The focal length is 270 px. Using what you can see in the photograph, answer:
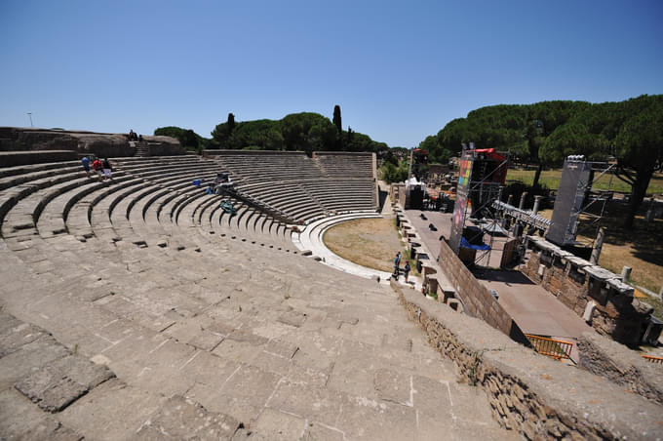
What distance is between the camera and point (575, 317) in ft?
32.7

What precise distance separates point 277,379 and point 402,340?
8.74ft

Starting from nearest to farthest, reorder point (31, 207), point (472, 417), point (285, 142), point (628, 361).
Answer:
1. point (472, 417)
2. point (628, 361)
3. point (31, 207)
4. point (285, 142)

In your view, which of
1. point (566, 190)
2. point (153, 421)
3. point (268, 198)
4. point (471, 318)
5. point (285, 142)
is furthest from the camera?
point (285, 142)

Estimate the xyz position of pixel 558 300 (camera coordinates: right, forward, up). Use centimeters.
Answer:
(915, 1100, -321)

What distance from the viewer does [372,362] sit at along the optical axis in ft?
13.4

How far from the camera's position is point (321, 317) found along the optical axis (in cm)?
567

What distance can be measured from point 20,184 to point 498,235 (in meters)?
23.7

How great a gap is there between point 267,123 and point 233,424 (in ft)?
213

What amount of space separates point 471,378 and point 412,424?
4.53 feet

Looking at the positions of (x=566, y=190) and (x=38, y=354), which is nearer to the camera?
(x=38, y=354)

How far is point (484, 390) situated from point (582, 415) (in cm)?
139

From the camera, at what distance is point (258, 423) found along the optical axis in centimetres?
263

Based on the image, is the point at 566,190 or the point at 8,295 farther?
the point at 566,190

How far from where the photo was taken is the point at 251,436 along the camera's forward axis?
7.93 feet

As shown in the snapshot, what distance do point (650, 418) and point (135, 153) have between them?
24.9m

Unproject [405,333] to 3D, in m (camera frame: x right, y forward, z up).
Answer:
(1.48, 5.49, -2.27)

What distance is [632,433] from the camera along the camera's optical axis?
2129mm

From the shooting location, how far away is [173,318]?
173 inches

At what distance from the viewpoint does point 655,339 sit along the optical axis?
8.83 metres

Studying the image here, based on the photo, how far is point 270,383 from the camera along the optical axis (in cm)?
325

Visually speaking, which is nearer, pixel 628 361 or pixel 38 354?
pixel 38 354

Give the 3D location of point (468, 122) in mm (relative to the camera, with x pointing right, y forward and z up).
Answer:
(19063, 37906, 13636)
